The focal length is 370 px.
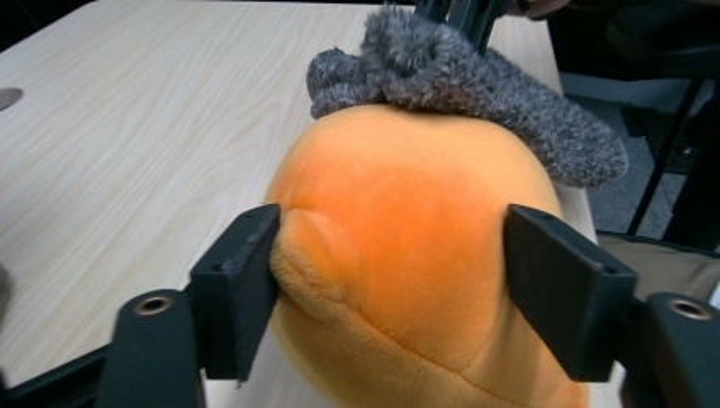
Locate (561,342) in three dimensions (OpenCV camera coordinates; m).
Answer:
(0.042, 0.029, 0.076)

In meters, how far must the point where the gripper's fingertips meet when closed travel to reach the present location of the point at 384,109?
0.047

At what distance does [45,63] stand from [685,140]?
1.561 meters

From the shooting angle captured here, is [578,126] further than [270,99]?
No

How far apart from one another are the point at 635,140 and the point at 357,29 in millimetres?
1222

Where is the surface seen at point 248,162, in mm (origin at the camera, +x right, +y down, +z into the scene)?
(-82, -31, 272)

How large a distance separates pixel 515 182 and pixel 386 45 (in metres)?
0.068

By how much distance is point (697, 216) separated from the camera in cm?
42.2

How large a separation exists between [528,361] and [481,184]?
0.046m

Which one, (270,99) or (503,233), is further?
(270,99)

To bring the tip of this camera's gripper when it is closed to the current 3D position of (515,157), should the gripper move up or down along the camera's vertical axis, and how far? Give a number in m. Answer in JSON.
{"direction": "up", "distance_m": 0.022}

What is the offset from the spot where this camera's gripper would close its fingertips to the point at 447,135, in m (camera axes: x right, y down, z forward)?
(0.020, -0.031, 0.012)

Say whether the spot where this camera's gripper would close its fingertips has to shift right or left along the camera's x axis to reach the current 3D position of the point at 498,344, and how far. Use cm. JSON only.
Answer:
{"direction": "right", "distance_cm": 2.4}

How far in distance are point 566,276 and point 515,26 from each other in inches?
15.40

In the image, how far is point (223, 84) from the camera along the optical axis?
1.139ft

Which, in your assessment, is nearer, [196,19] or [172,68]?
[172,68]

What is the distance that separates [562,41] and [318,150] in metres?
1.328

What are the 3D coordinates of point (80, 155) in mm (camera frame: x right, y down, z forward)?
(-222, -39, 290)

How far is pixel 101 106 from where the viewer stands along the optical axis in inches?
13.20

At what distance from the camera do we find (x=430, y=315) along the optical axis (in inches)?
3.43

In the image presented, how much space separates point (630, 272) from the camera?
67 millimetres

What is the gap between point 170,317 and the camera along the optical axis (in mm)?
61

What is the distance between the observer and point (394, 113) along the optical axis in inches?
5.20

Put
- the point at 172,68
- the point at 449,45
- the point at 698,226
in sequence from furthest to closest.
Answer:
the point at 698,226
the point at 172,68
the point at 449,45

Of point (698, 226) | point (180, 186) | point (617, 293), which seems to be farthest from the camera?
point (698, 226)

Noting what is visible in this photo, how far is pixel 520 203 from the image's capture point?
0.105 meters

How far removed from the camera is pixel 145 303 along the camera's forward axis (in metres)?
0.064
